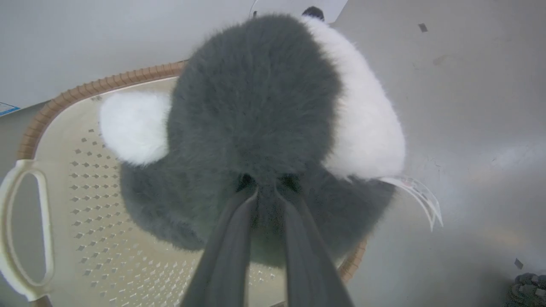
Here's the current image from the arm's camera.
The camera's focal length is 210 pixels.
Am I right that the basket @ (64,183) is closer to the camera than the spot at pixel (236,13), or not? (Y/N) Y
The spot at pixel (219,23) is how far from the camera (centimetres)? 27.7 cm
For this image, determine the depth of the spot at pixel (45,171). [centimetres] 18.9 cm
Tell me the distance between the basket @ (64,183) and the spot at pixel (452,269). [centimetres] 58.2 cm
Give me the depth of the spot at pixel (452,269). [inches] 13.8 in
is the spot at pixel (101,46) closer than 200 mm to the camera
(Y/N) N
